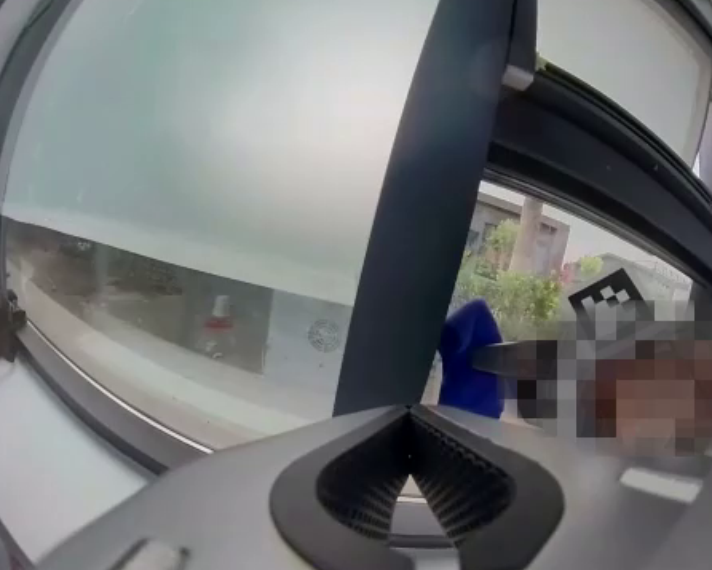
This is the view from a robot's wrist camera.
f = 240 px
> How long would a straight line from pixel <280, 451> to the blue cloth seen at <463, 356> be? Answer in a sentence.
Measured in 3D, the distance from pixel <280, 451> to the blue cloth seen at <463, 356> is 0.234m.
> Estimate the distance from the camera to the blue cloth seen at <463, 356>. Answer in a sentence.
The distance from the camera to the blue cloth seen at <463, 356> comes out to 0.248m.
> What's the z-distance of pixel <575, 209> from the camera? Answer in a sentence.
Seen from the camera, pixel <575, 209> lies at a depth of 0.268m.
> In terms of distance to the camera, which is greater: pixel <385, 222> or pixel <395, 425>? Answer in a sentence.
Given pixel <385, 222> and pixel <395, 425>, the farther one from the lens is pixel <385, 222>.
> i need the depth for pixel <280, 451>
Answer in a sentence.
The distance from the camera to pixel <280, 451> comes out to 0.069m.
